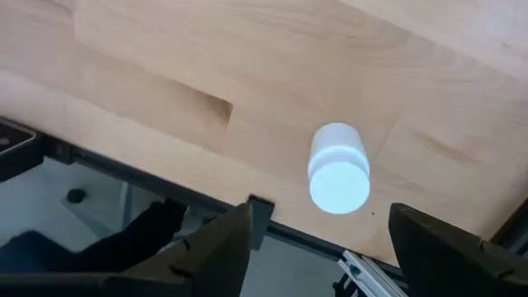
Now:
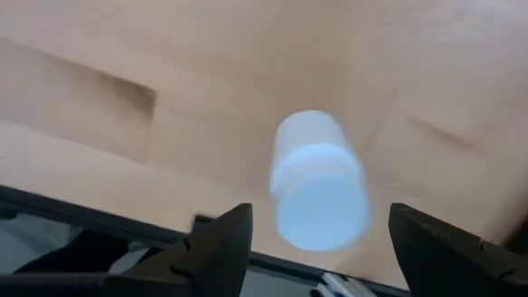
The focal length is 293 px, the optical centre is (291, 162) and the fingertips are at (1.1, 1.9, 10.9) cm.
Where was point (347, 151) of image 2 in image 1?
[362, 152]
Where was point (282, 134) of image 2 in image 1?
[316, 139]
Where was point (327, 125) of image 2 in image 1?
[349, 134]
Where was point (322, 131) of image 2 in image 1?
[344, 138]
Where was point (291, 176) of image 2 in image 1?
[319, 167]
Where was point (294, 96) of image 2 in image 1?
[327, 112]
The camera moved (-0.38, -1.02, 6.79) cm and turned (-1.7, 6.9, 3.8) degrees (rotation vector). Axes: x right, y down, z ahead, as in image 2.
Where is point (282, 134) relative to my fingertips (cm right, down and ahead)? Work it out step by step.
In image 1: (316, 139)
Lens distortion: small
Without the rotation = (316, 139) rotated by (1.7, -6.9, -3.8) degrees = (279, 130)
Shift in y = 130 - 134 = -4 px, too small to triangulate
Depth by eye ≈ 15.6 cm
Right of the camera = (x - centre x) × depth / focal length = (282 - 291) × 15.6 / 293 = -0.5 cm
Down from the camera = (y - centre y) × depth / focal length = (134 - 162) × 15.6 / 293 = -1.5 cm
From the fingertips = (right, down, depth) - fingertips = (-0.5, -1.5, 15.6) - (1.1, 1.9, 10.9) = (-1.6, -3.4, 4.7) cm
Between the fingers? no
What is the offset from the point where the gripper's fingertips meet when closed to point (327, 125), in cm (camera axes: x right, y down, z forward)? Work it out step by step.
In image 1: (349, 134)
Lens distortion: small
Without the rotation = (349, 134) rotated by (1.7, -6.9, -3.8) degrees = (311, 123)
Shift in x = 311 - 327 = -16 px
Pixels from centre = 311 - 291 = 20 px
Depth = (focal length × move right - pixels from centre × move ahead) / shift = (293 × (-0.38) - 20 × 6.79) / (-16) = (-111.34 - 135.8) / (-16) = -247.14 / (-16) = 15.4 cm
Right of the camera = (x - centre x) × depth / focal length = (327 - 291) × 15.4 / 293 = 1.9 cm
Down from the camera = (y - centre y) × depth / focal length = (125 - 162) × 15.4 / 293 = -1.9 cm
From the fingertips = (right, down, depth) - fingertips = (1.9, -1.9, 15.4) - (1.1, 1.9, 10.9) = (0.8, -3.8, 4.5) cm
Between the fingers? no
